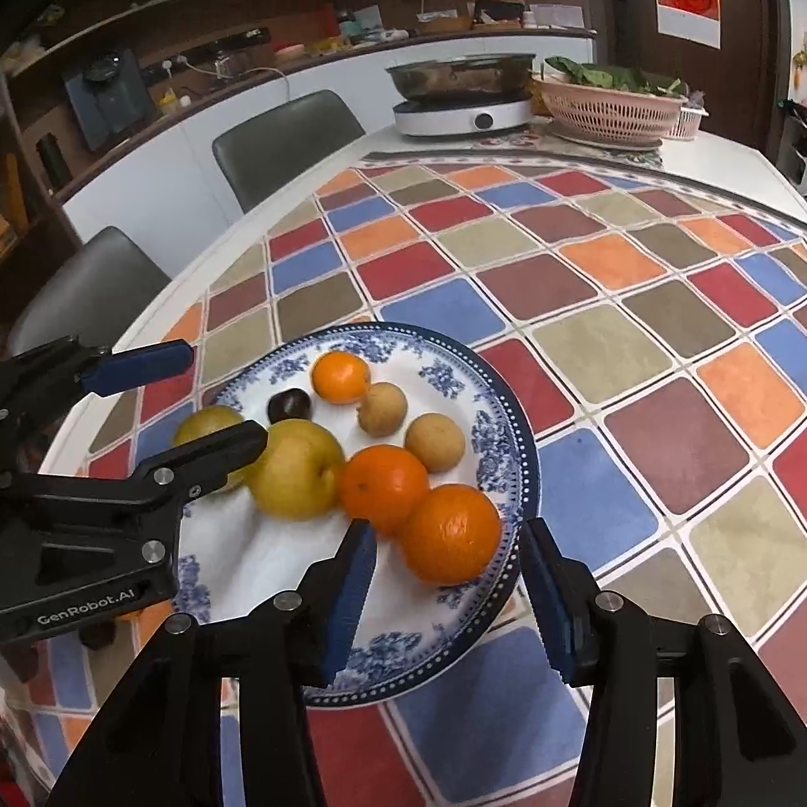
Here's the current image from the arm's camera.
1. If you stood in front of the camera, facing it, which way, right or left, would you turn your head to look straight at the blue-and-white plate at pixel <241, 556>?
right
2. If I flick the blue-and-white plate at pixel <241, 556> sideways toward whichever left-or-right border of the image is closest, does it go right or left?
left
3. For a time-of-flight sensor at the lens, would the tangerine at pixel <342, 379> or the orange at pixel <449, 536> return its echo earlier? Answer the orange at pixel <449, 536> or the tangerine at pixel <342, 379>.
the orange
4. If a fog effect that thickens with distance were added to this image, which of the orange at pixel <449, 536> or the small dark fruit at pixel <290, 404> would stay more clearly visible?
the orange
